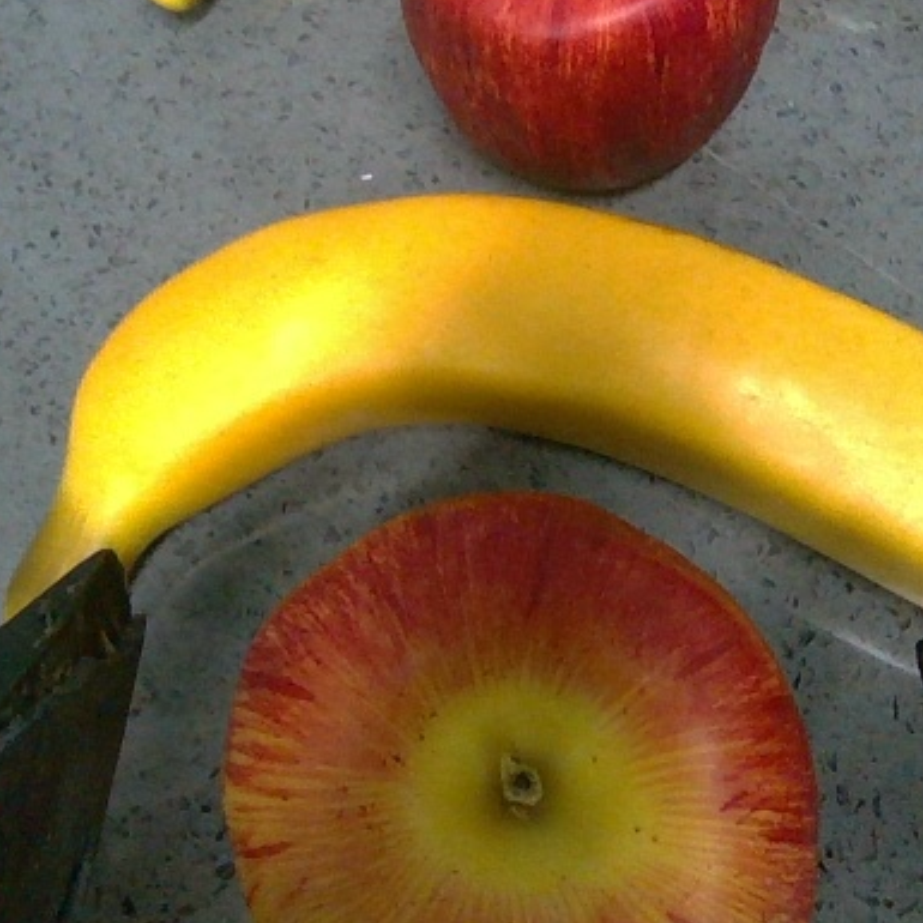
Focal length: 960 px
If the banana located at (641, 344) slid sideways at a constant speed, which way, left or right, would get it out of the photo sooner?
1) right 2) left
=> 1
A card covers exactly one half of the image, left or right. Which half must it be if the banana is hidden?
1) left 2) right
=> 2
